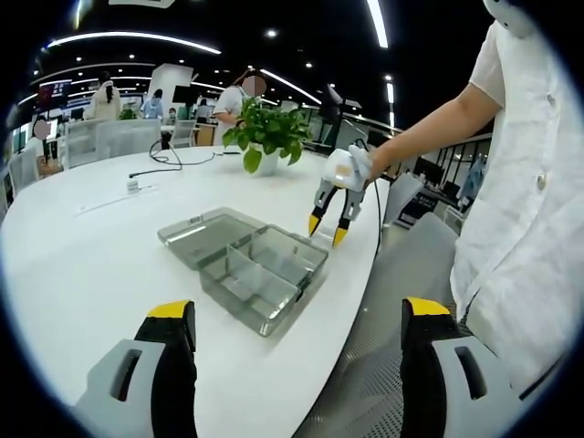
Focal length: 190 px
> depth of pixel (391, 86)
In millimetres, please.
3427
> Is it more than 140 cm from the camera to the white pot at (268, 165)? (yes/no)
No.
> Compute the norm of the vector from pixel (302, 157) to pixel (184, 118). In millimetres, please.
3018
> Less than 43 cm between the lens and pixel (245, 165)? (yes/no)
No.
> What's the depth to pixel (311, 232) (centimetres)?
40.7
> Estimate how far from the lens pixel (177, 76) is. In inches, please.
138.0
